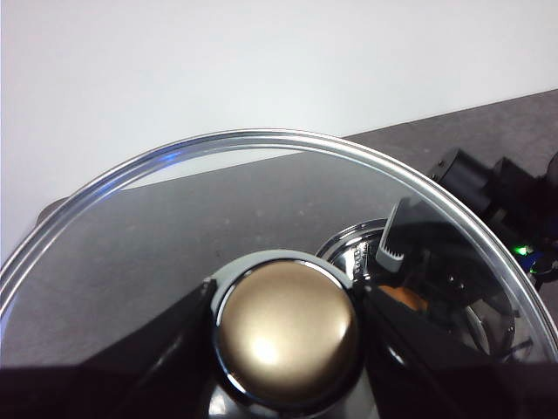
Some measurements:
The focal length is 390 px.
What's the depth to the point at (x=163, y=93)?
0.762m.
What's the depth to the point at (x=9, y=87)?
0.693m.
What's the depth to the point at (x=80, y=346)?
0.577m.
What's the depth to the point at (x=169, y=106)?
0.782m.
